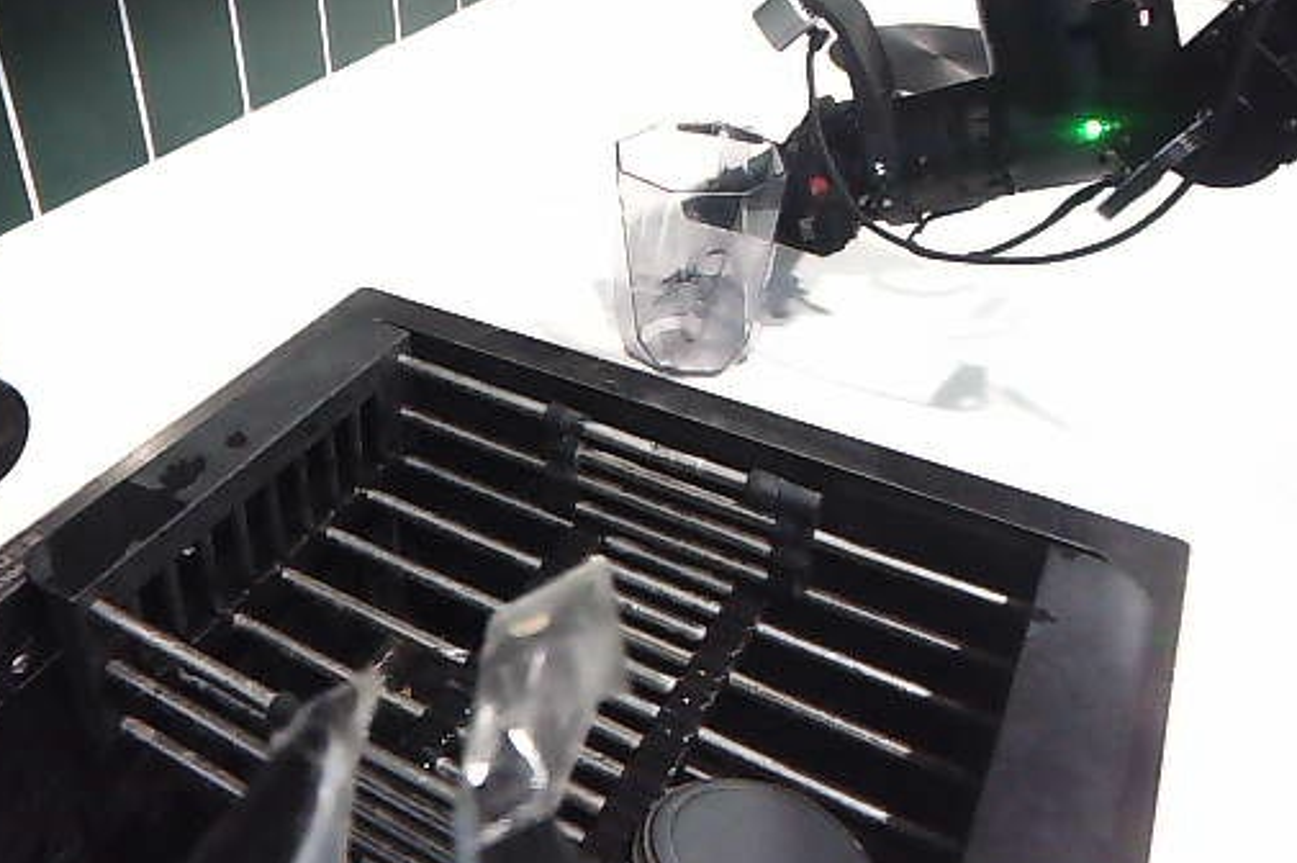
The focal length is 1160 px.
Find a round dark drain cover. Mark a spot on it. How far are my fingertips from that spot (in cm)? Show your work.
Where the fingertips would meet: at (404, 747), depth ≈ 9.5 cm
Round dark drain cover: at (733, 836), depth ≈ 40.1 cm
Ahead = object depth - fingertip depth = 40.1 - 9.5 = 30.6 cm
Right of the fingertips ≈ 8.3 cm
Down from the fingertips ≈ 15.2 cm
Distance = √(ahead² + right² + down²) = √(30.6² + 8.3² + 15.2²) = 35.2 cm
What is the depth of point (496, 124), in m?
0.827
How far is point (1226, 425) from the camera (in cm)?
52.5
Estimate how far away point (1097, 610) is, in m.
0.414
